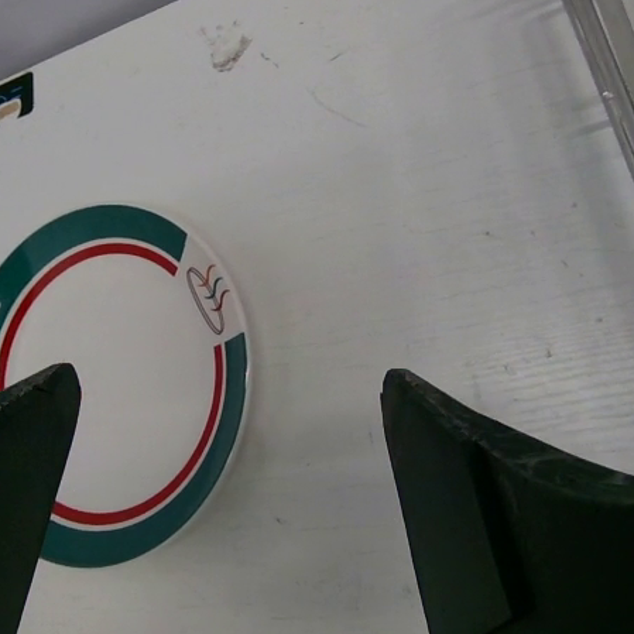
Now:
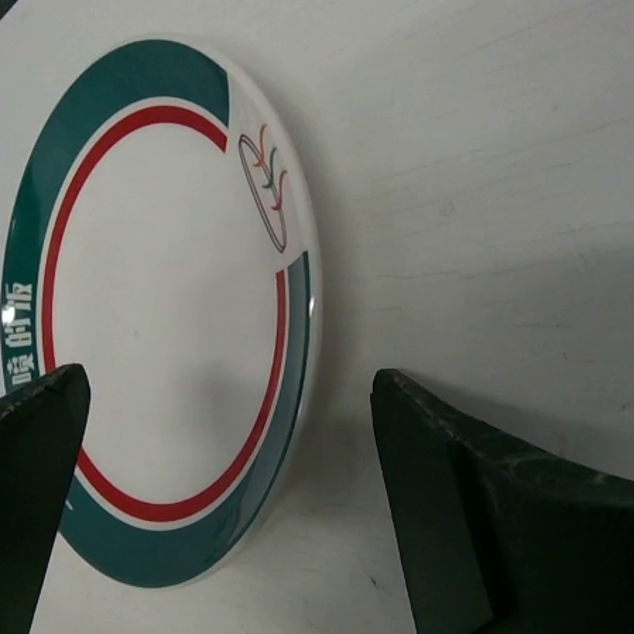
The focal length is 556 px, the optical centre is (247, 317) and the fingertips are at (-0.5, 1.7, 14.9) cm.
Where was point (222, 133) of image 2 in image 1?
[173, 264]
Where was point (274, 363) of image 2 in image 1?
[214, 402]
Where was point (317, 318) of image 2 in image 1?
[250, 372]
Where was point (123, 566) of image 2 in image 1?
[87, 557]
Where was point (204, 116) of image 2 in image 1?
[158, 253]
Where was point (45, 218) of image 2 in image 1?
[5, 313]
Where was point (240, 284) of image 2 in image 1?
[182, 356]
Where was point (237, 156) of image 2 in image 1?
[185, 278]
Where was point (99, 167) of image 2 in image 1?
[59, 279]
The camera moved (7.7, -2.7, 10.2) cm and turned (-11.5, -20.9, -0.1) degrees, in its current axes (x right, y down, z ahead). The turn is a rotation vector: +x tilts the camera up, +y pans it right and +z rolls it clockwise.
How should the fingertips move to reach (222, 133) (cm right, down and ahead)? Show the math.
Match in image 1: (173, 264)
Lens distortion: small
Corrected for the turn = (173, 264) rotated by (11.5, 20.9, 0.1) degrees = (381, 144)
Parallax in x = 381 - 222 = 159 px
Pixels from centre = 381 - 247 = 134 px
Depth = (focal length · move right - pixels from centre · move ahead) / parallax = (556 · 7.7 - 134 · 10.2) / 159 = (4281.2 - 1366.8) / 159 = 2914.4 / 159 = 18.3 cm
Right of the camera = (x - centre x) · depth / focal length = (222 - 247) · 18.3 / 556 = -0.8 cm
Down from the camera = (y - centre y) · depth / focal length = (133 - 317) · 18.3 / 556 = -6.1 cm
Offset = (right, down, depth) - fingertips = (-0.8, -6.1, 18.3) - (-0.5, 1.7, 14.9) = (-0.3, -7.8, 3.4) cm
Between the fingers? no
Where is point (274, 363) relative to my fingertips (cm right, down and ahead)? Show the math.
Match in image 1: (214, 402)
Lens distortion: small
Corrected for the turn = (214, 402) rotated by (11.5, 20.9, 0.1) degrees = (422, 290)
Parallax in x = 422 - 274 = 148 px
Pixels from centre = 422 - 247 = 175 px
Depth = (focal length · move right - pixels from centre · move ahead) / parallax = (556 · 7.7 - 175 · 10.2) / 148 = (4281.2 - 1785) / 148 = 2496.2 / 148 = 16.9 cm
Right of the camera = (x - centre x) · depth / focal length = (274 - 247) · 16.9 / 556 = 0.8 cm
Down from the camera = (y - centre y) · depth / focal length = (363 - 317) · 16.9 / 556 = 1.4 cm
Offset = (right, down, depth) - fingertips = (0.8, 1.4, 16.9) - (-0.5, 1.7, 14.9) = (1.3, -0.3, 2.0) cm
Between the fingers? maybe
